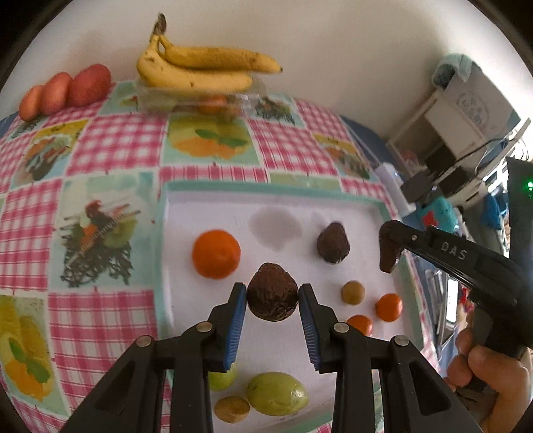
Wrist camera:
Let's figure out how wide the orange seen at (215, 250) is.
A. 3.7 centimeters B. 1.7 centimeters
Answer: A
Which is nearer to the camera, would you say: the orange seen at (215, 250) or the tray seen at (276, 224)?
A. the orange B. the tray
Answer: A
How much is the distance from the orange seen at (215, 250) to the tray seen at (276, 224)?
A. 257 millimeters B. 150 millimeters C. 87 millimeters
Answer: C
